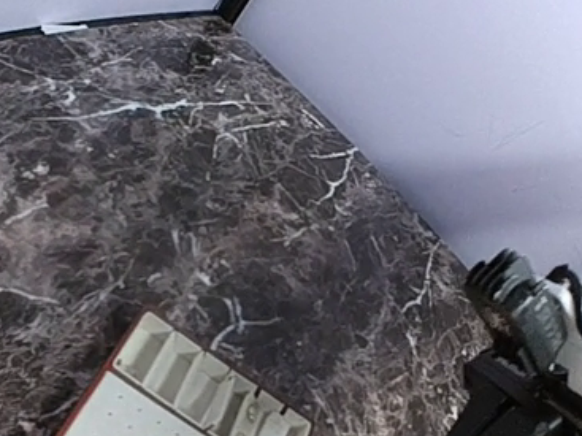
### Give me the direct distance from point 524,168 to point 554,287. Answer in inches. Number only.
22.6

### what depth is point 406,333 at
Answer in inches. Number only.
22.3

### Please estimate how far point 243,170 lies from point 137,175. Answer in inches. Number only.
5.2

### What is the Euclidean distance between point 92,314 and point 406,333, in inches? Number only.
13.3

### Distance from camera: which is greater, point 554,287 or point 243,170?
point 243,170

